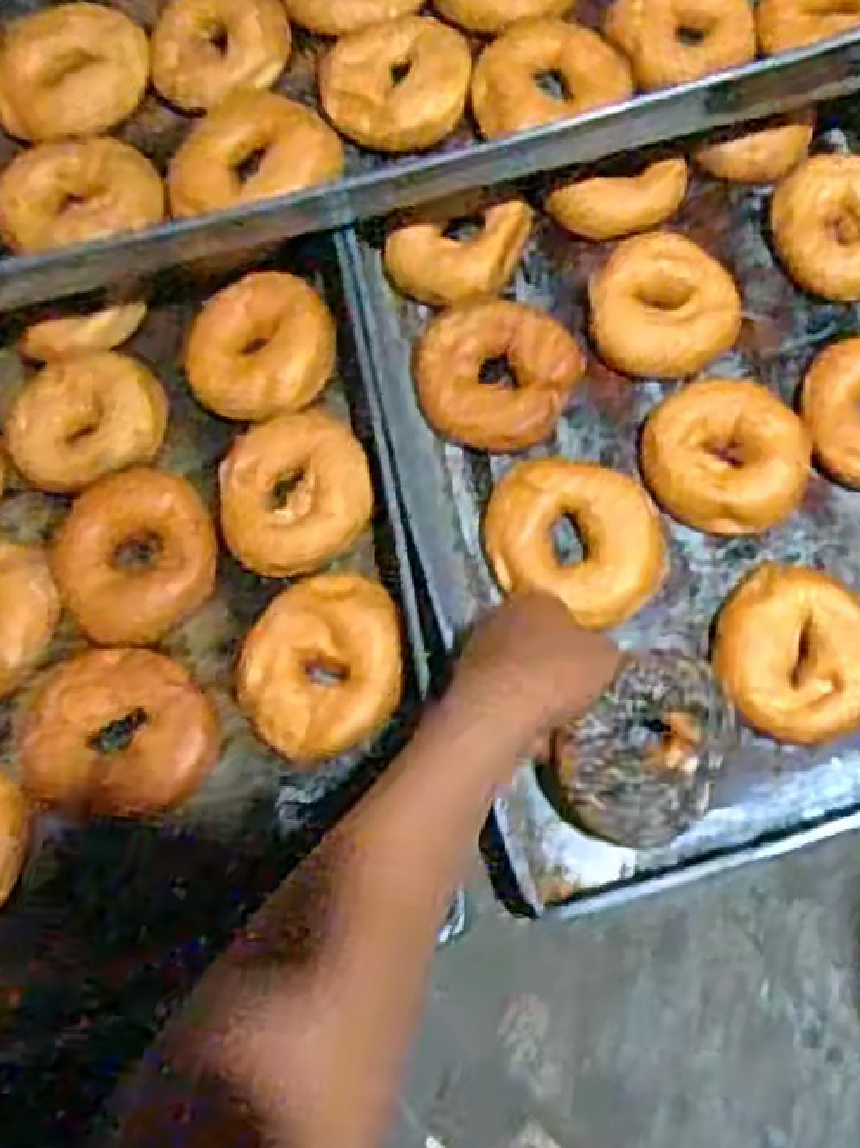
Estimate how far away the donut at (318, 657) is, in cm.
68.6
